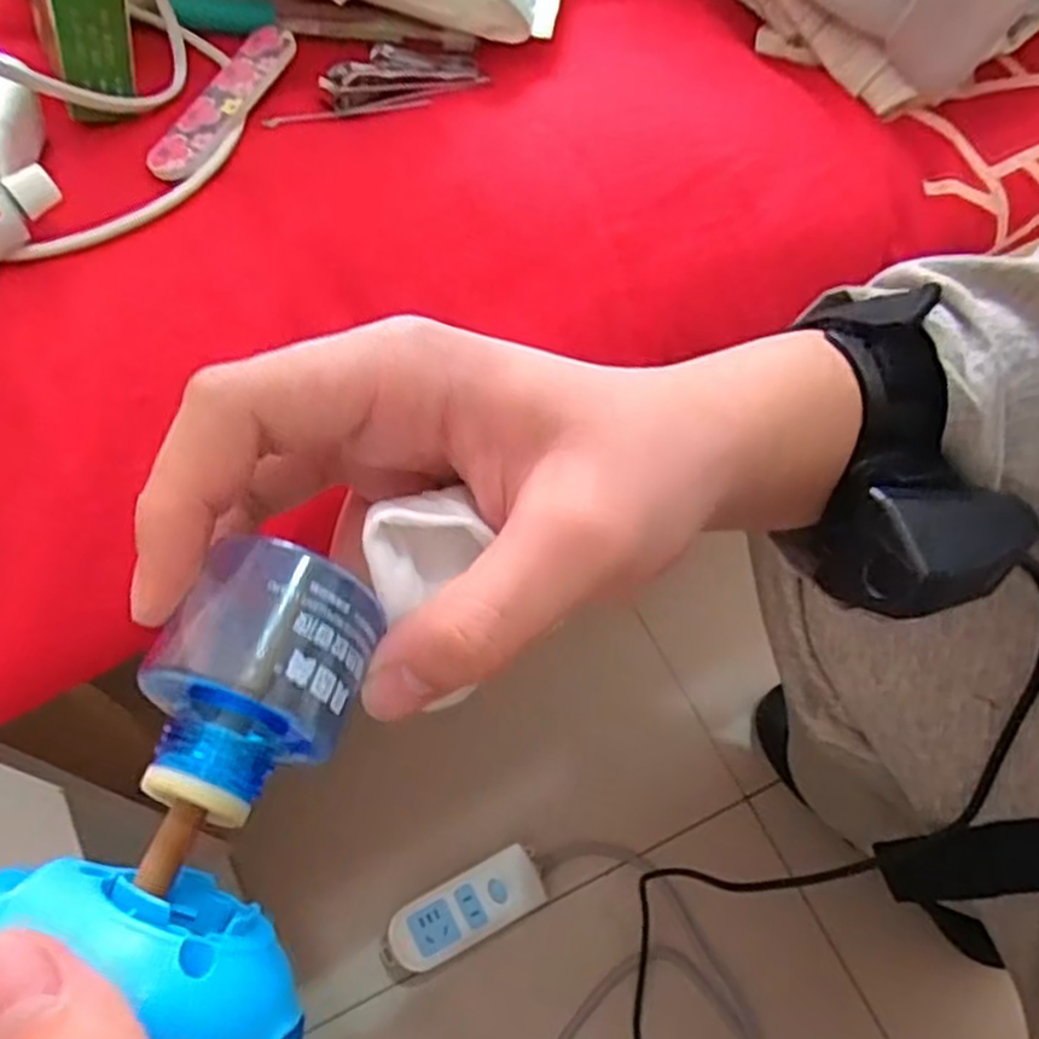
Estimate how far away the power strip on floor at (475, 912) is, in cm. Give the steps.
Opposite edges: (384, 959), (539, 869)
Real span ≈ 14.3 cm
Span in pixels = √((539 − 384)² + (959 − 869)²) = 179 px
Focal length ≈ 840 px
Distance = focal length × real span ÷ span in pixels = 840 × 14.3 ÷ 179 = 67.1 cm
